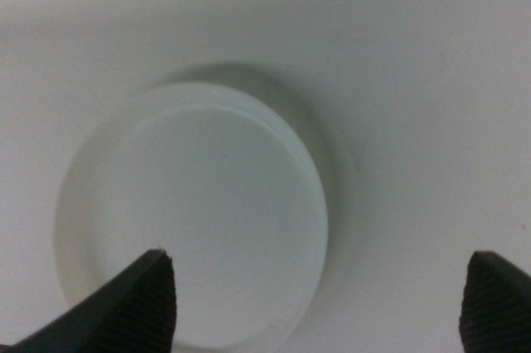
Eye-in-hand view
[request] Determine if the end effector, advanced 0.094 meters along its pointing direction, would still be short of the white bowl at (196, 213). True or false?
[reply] true
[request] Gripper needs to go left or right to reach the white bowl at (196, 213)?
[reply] left
